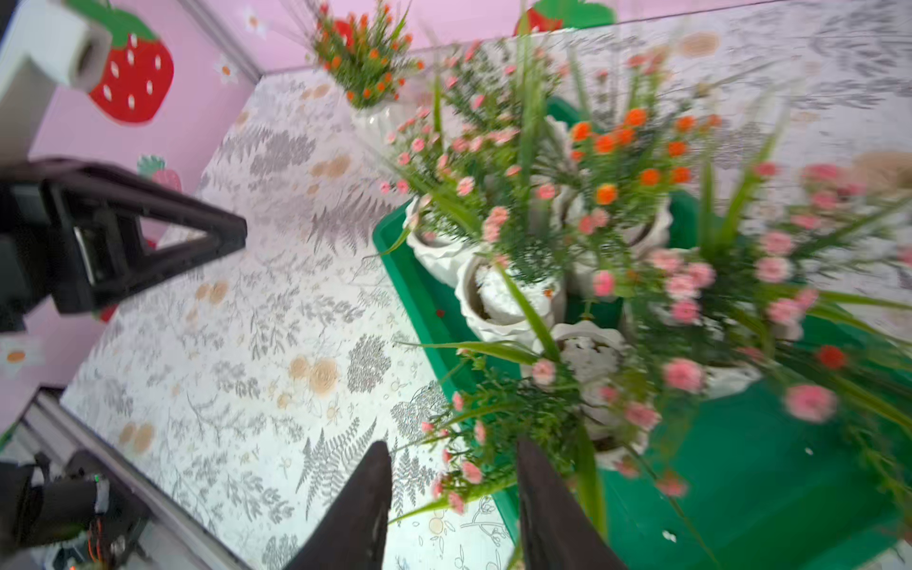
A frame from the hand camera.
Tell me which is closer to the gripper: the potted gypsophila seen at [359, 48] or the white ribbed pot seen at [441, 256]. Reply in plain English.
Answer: The hand is nearer to either the potted gypsophila seen at [359, 48] or the white ribbed pot seen at [441, 256], and that one is the white ribbed pot.
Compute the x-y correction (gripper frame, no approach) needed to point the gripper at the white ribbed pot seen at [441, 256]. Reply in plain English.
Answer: To center the white ribbed pot seen at [441, 256] on the tool axis, the gripper moves 0.01 meters left and 0.02 meters down.
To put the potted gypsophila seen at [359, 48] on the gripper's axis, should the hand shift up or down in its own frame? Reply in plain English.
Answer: To aim directly at the potted gypsophila seen at [359, 48], the end effector must shift, in its own frame, up.
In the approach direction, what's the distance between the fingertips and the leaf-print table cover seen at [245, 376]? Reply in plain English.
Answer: The forward distance from the fingertips along the tool axis to the leaf-print table cover seen at [245, 376] is 0.26 meters.
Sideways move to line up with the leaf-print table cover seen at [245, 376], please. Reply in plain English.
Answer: The horizontal offset in the image from the tool tip to the leaf-print table cover seen at [245, 376] is 0.27 meters left.
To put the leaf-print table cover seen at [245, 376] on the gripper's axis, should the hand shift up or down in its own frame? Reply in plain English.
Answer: In the end effector's frame, the vertical direction toward the leaf-print table cover seen at [245, 376] is down.
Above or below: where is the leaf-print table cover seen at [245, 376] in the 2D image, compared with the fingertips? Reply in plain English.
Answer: In the 2D image, the leaf-print table cover seen at [245, 376] is above the fingertips.
